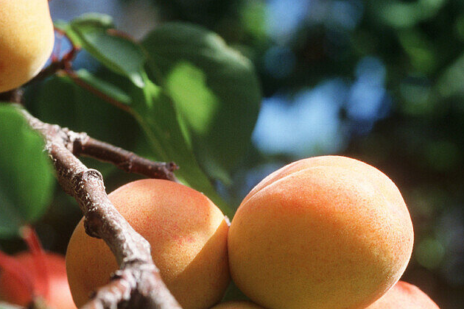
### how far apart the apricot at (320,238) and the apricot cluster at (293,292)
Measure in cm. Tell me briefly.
About 1.6 cm.

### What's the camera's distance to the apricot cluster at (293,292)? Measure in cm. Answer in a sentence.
I'd say 22.1 cm.

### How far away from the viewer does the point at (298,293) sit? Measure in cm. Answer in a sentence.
It's 22.0 cm away.

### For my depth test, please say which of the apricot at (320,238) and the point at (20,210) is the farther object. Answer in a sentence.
It's the apricot at (320,238).

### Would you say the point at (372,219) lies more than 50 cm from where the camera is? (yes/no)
No

